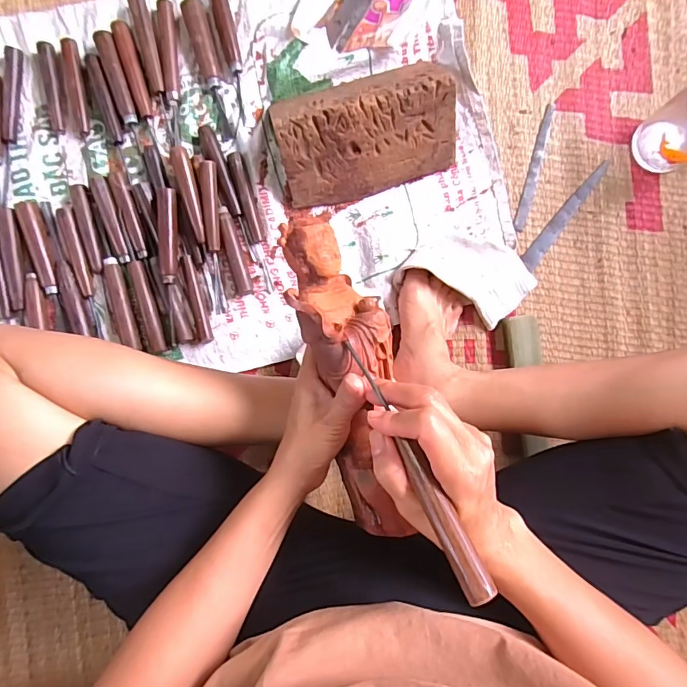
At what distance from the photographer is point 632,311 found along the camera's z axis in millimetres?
578

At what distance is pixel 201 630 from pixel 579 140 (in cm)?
65.8

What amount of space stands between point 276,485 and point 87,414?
0.177 metres

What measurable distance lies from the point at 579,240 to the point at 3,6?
0.766 m

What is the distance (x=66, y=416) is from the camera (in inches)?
14.75

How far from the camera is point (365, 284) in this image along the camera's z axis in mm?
560

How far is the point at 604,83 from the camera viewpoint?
0.567 metres

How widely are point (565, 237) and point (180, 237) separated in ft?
1.577

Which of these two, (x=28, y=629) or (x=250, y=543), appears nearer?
(x=250, y=543)

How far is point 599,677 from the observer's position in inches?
11.64

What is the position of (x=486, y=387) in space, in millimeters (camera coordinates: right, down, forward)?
(145, 45, 458)

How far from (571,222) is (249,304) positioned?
0.421m

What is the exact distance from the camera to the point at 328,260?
0.352 m

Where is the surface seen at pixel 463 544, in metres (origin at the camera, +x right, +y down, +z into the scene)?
(0.071, 0.119, 0.266)

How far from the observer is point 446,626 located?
285mm

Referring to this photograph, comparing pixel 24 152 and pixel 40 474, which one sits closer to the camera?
pixel 40 474

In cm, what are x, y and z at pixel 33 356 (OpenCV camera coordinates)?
(-26.0, 1.1, 37.7)

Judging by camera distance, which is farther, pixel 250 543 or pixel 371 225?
pixel 371 225

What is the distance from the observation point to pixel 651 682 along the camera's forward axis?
294mm

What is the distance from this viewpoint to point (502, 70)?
56.5 centimetres

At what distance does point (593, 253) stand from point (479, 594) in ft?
1.570
